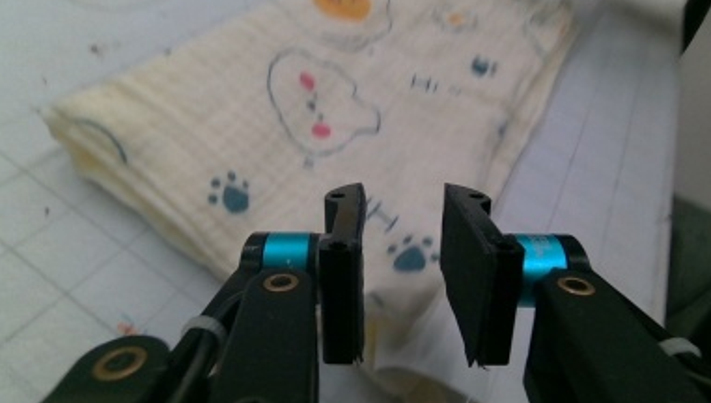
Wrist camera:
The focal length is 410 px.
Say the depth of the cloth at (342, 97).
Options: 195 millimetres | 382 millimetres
195 millimetres
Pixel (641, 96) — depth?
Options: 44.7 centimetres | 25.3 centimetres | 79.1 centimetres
25.3 centimetres
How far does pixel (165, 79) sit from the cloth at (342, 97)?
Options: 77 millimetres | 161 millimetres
77 millimetres
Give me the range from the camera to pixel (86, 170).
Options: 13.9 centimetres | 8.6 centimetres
13.9 centimetres
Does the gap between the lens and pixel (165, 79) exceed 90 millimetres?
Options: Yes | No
Yes
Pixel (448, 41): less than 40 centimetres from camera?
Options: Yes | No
Yes
